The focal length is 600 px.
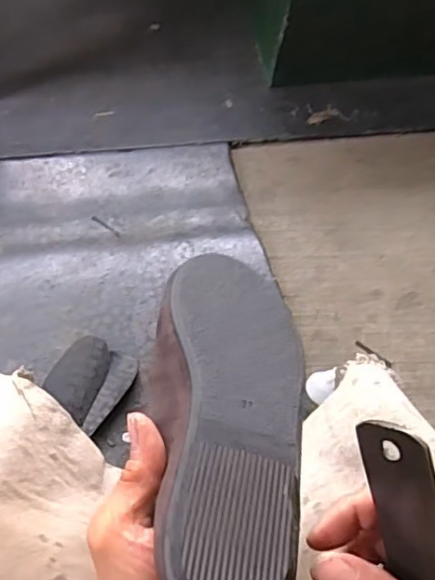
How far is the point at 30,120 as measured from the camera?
3.284 feet

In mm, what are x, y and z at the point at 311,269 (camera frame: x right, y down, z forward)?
(141, -27, 962)

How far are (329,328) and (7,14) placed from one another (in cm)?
80.2

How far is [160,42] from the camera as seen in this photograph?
3.724 ft

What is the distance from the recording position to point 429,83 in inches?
44.84

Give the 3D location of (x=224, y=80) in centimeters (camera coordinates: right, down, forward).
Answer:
(0.4, -36.0, 109.7)

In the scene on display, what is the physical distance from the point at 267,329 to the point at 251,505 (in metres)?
0.116

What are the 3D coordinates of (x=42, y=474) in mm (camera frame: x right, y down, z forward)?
(-124, 131, 399)

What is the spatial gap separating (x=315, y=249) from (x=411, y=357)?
0.719 ft

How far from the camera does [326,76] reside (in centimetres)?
109.5

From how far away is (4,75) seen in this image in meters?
1.034

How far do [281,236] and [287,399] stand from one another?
68.4 centimetres

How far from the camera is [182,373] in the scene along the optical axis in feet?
1.047

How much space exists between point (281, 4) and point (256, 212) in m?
0.321

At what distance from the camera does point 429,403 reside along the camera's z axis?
0.870 m

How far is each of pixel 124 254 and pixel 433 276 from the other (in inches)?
19.06

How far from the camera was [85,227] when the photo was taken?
0.937 meters

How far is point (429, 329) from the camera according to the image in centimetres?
94.6
